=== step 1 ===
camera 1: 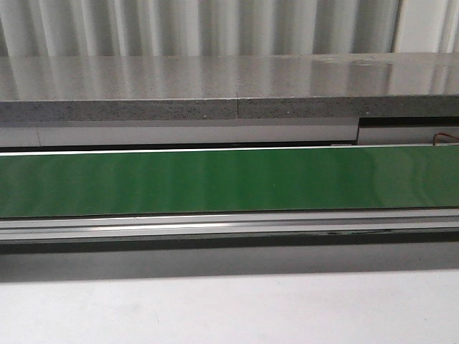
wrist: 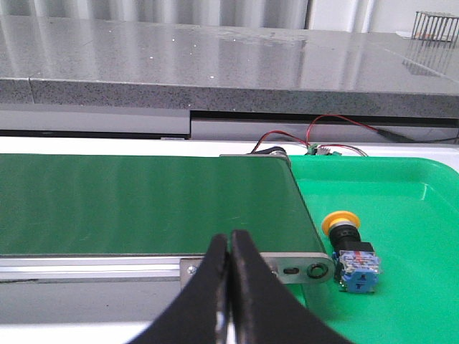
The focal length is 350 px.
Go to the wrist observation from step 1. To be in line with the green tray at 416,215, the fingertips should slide 0.22 meters to the right.
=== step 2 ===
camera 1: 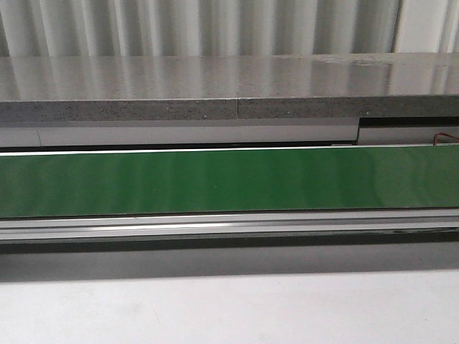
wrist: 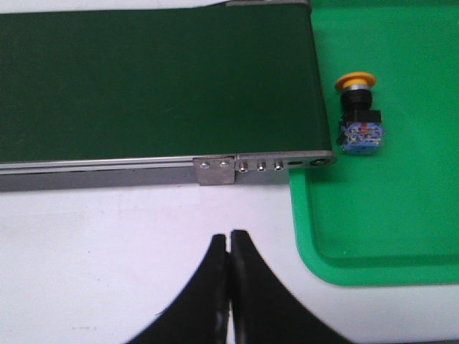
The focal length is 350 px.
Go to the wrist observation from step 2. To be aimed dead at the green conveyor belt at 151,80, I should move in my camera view up.
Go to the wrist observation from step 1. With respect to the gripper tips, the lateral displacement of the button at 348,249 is 0.11 meters to the right.
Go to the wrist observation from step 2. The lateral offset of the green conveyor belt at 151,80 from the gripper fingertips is 0.07 meters to the left.
